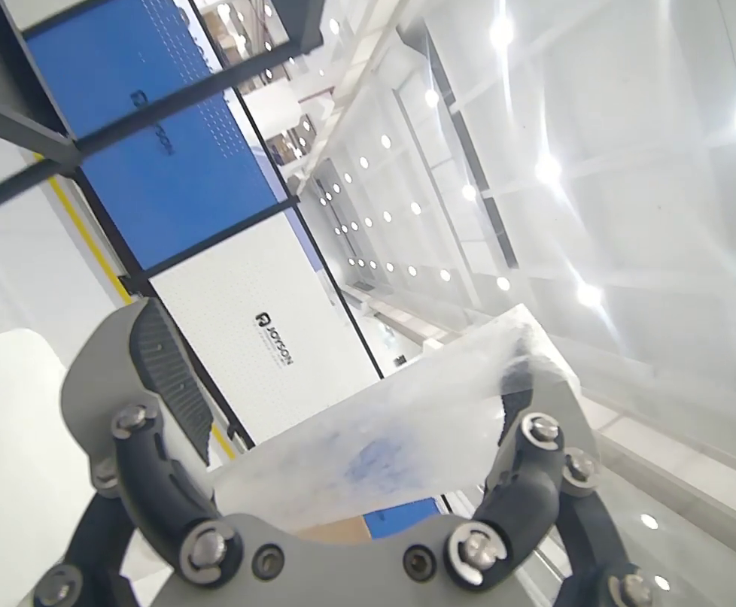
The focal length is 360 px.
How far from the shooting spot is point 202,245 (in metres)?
2.17

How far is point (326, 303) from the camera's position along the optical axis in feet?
7.87

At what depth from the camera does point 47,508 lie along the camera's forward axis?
0.30 metres

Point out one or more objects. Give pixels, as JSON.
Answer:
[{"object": "translucent plastic bag", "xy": [396, 431]}]

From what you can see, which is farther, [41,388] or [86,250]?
[86,250]

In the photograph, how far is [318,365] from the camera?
244.7 centimetres

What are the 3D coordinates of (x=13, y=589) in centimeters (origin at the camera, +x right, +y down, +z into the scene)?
(-27.6, 22.3, 23.6)

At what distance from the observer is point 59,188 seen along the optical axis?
1821mm

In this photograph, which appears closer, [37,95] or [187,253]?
[37,95]

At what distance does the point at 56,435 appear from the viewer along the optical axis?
0.36 metres

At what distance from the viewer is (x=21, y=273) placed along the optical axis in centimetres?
126.4

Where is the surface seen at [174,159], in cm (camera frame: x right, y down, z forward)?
(-114.5, -85.8, 205.1)

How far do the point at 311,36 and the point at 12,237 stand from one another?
1.61 meters

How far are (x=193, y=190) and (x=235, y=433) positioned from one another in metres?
1.61

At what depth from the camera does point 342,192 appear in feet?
30.87

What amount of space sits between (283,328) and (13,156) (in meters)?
1.65

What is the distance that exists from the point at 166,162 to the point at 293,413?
5.874 feet

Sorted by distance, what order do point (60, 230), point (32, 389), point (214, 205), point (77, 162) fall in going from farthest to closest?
1. point (214, 205)
2. point (60, 230)
3. point (77, 162)
4. point (32, 389)
